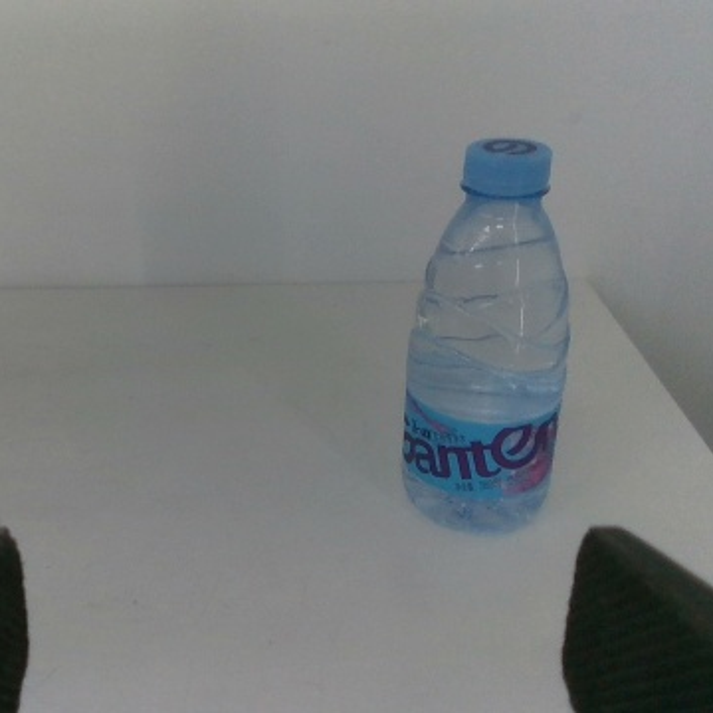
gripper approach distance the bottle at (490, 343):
24.2 centimetres
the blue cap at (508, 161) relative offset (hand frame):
right: 9.0 centimetres, up: 2.7 centimetres and forward: 24.0 centimetres
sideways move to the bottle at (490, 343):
right: 9.0 centimetres
